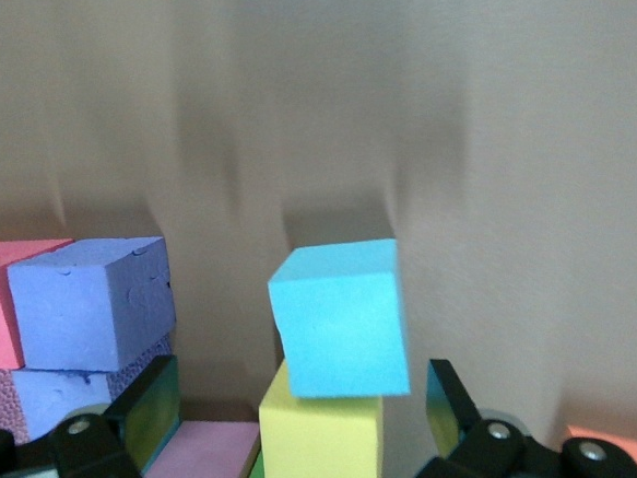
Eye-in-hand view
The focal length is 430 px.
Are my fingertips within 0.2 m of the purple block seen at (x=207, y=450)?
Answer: Yes.
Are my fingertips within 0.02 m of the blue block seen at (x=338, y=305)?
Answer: No.
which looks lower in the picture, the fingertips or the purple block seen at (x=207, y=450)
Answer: The purple block seen at (x=207, y=450).
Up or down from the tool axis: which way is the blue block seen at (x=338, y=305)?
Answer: Up.
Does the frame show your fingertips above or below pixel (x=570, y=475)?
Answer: Above.
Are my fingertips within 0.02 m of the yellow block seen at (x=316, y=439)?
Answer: No.
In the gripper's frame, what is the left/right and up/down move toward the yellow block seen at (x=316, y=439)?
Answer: Right: 0.004 m; down: 0.033 m.
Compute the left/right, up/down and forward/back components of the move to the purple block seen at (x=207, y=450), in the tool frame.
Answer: Left: 0.067 m; down: 0.091 m; forward: 0.093 m.
